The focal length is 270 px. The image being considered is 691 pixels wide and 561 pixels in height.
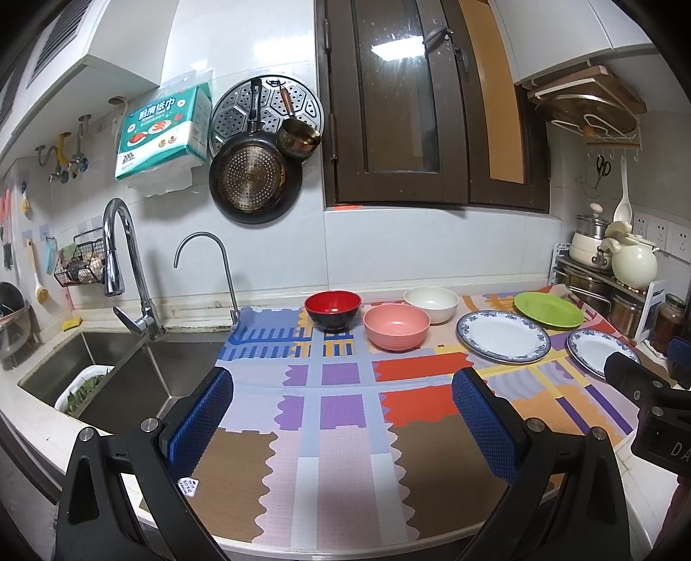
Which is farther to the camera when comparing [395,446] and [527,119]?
[527,119]

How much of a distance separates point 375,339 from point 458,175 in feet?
1.360

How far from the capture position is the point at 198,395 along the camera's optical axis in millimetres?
82

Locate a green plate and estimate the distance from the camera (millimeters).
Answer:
[549, 309], 552 millimeters

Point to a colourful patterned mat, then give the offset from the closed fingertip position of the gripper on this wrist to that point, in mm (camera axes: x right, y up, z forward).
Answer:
(340,414), offset (-2, -127, 200)

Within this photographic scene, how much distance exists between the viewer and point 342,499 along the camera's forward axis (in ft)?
0.689

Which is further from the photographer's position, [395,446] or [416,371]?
[416,371]

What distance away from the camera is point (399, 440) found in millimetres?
281

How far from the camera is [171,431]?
0.061 metres

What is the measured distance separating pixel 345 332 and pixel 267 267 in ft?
0.813

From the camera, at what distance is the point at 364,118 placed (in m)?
0.551

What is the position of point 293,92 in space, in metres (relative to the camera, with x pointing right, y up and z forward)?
(-0.111, 0.449, 0.461)

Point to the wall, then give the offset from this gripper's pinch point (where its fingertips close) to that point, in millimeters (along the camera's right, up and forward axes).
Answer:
[309,237], offset (-76, 164, 469)

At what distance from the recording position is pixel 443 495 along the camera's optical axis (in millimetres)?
200

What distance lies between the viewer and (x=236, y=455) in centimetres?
26.0

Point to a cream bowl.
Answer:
(430, 304)

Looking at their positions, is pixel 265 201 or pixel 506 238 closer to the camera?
pixel 265 201

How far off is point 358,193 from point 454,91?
0.360 metres

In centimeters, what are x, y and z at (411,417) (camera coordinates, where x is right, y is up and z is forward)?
(9.1, -16.4, 31.4)

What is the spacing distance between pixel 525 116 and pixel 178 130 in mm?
951

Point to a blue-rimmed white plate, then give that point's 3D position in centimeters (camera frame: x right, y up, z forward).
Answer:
(503, 337), at (32.9, -8.9, 46.8)

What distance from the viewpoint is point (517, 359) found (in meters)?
0.380

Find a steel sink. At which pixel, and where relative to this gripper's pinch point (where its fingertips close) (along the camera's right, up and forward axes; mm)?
(125, 370), offset (-508, -146, 318)
